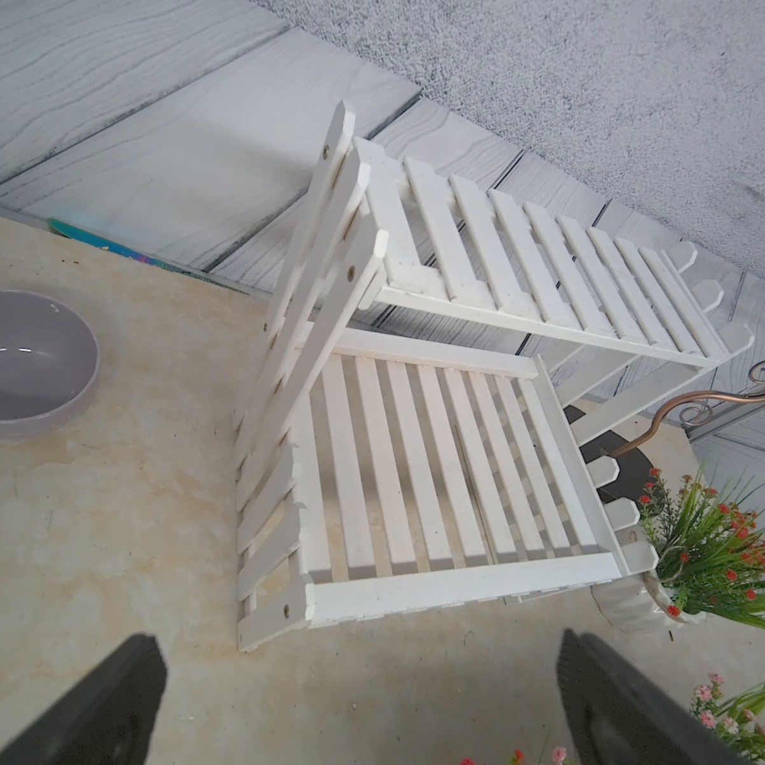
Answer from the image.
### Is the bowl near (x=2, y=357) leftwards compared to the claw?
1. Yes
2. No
1.

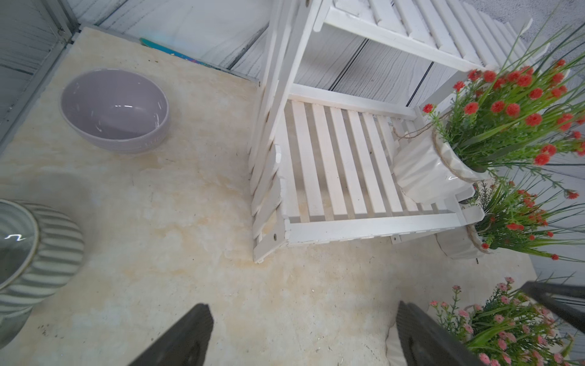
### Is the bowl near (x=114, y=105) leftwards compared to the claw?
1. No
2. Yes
2.

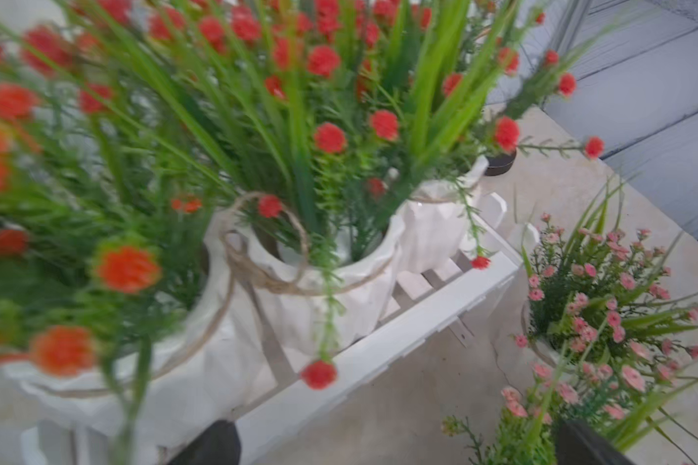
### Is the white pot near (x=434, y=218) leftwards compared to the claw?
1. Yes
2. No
2.

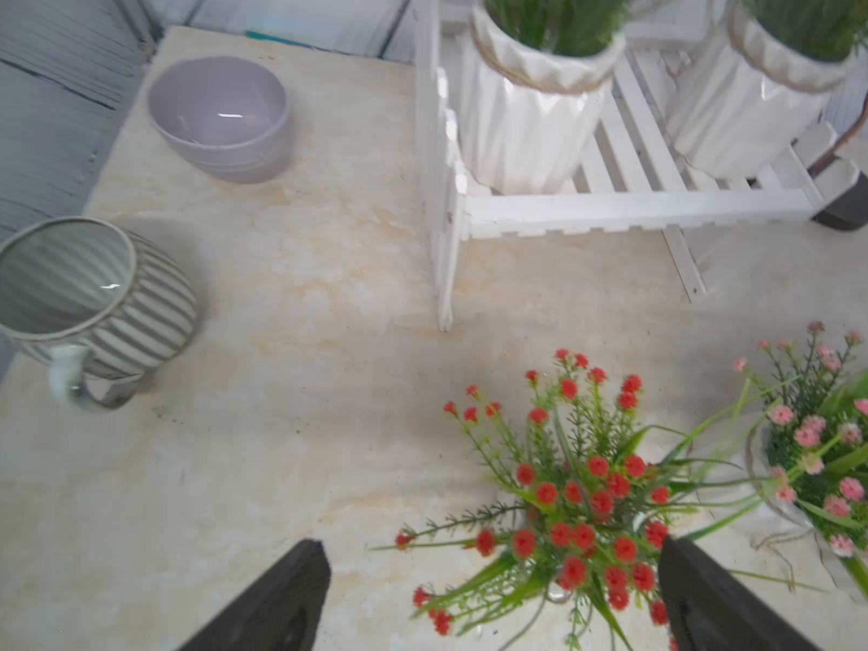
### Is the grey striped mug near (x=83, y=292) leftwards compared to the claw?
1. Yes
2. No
1.

